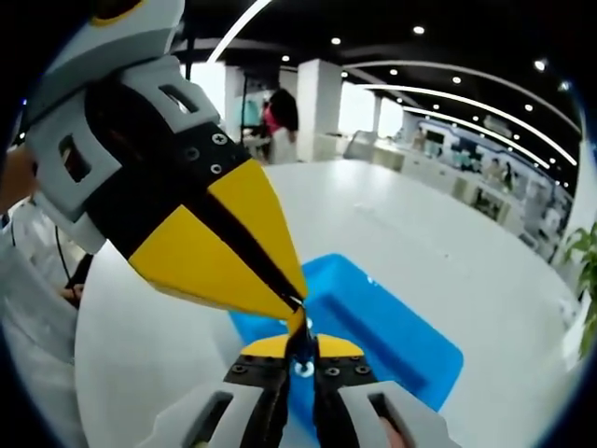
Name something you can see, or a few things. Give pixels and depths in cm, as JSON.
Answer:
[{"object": "tweezers", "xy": [300, 338], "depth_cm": 8.4}]

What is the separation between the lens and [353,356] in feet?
0.255

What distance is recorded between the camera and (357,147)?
1908 mm

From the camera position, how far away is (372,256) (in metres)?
0.303

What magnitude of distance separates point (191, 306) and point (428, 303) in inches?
11.94

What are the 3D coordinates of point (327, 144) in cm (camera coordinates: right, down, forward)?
(48.1, -168.0, 328.6)

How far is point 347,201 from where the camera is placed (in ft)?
1.600

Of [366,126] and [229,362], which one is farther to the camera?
[366,126]

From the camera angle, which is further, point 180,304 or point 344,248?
point 344,248

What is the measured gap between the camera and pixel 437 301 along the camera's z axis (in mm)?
221

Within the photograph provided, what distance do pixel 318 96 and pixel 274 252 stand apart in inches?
161.15

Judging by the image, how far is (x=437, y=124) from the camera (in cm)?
345.9

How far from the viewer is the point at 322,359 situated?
0.077 metres

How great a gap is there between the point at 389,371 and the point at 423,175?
2.623 m

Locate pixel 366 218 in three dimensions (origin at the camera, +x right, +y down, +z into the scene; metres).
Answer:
(0.141, -0.039, 0.414)

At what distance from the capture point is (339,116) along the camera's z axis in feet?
11.784

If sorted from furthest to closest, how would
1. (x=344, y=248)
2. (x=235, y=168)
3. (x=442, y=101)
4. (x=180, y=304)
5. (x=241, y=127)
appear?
(x=442, y=101) → (x=241, y=127) → (x=344, y=248) → (x=180, y=304) → (x=235, y=168)

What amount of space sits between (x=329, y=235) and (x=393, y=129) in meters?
5.682
